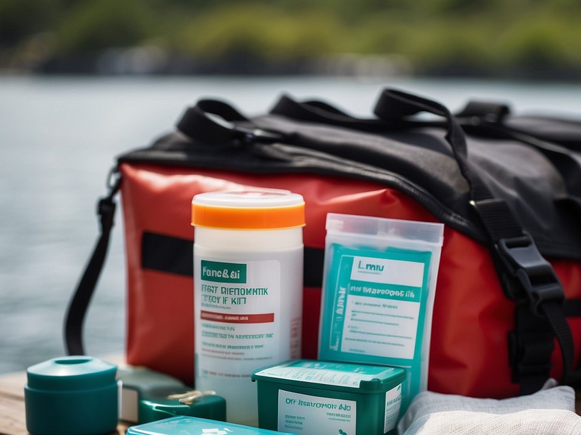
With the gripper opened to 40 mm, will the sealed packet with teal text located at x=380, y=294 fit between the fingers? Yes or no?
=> no
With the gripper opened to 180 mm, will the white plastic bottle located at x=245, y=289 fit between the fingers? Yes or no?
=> yes
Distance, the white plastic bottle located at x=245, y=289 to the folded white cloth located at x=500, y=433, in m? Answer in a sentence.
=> From the white plastic bottle located at x=245, y=289 to the folded white cloth located at x=500, y=433 it is 0.208 m.
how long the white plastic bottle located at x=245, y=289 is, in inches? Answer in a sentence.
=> The estimate for the length of the white plastic bottle located at x=245, y=289 is 6.6 in.
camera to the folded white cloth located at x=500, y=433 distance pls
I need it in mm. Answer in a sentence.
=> The folded white cloth located at x=500, y=433 appears at a camera distance of 1002 mm.
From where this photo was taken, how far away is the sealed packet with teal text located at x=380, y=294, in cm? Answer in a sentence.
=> The distance from the camera to the sealed packet with teal text located at x=380, y=294 is 108.1 cm.
